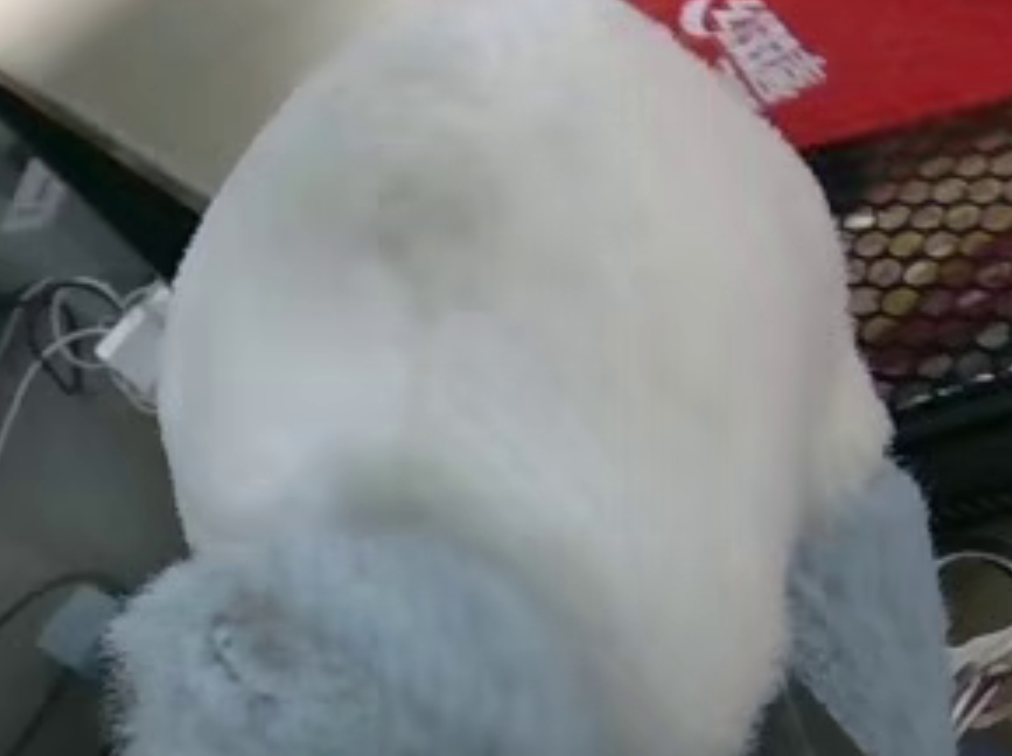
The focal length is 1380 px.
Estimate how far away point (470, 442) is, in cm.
6.6
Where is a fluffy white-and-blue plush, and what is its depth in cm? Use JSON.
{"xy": [502, 442], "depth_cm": 6.6}
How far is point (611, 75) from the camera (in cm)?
7.8
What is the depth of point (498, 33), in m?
0.08
